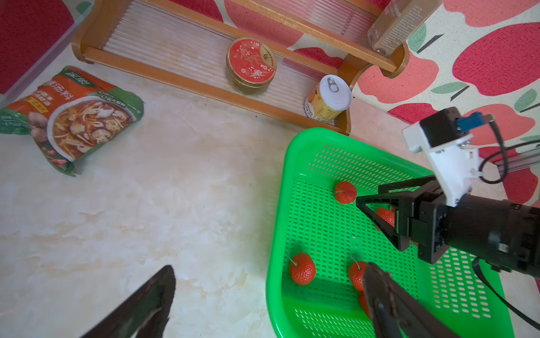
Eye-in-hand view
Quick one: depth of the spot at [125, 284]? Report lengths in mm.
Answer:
Approx. 232 mm
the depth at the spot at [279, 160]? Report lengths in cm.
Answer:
Approx. 36 cm
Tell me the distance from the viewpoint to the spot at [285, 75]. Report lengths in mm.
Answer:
Approx. 439 mm
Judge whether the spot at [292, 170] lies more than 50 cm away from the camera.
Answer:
No
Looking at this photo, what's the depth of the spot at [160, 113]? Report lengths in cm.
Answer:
Approx. 32 cm
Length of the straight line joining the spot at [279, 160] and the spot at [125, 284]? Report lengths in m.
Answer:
Approx. 0.28 m
